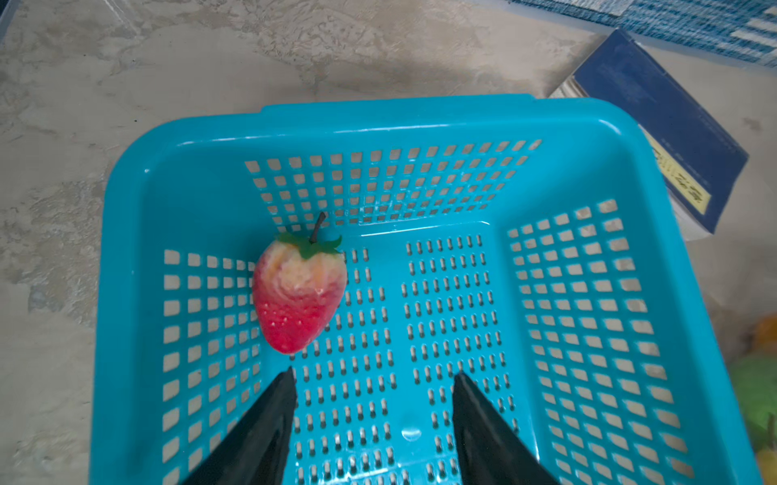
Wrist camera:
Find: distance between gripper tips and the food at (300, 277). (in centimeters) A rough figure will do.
~8 cm
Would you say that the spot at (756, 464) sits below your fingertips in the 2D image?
Yes
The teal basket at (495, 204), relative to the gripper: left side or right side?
Right
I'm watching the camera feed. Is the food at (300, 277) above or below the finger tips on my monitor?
Above
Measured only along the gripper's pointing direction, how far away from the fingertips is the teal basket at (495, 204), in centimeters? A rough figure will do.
~14 cm
